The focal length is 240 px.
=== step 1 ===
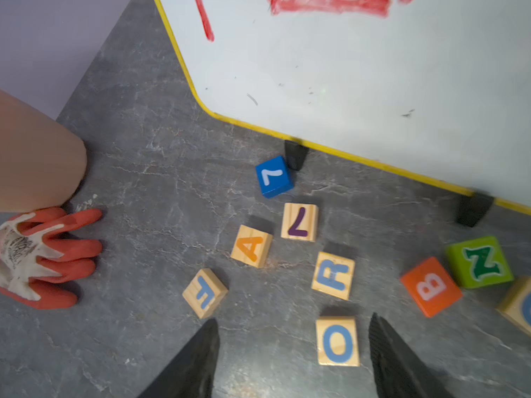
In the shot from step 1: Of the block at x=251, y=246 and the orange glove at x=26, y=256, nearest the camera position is the block.
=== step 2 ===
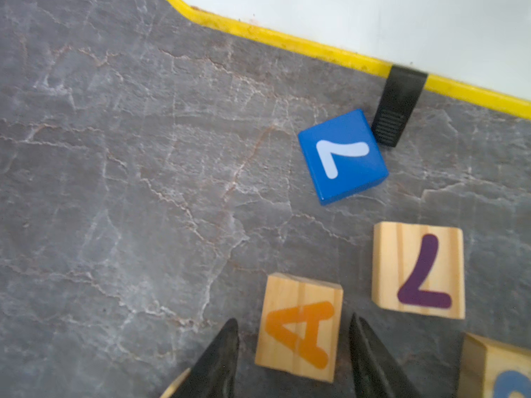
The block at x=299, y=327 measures 2.9 cm across.
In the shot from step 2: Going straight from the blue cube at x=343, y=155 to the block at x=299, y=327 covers 6.3 cm.
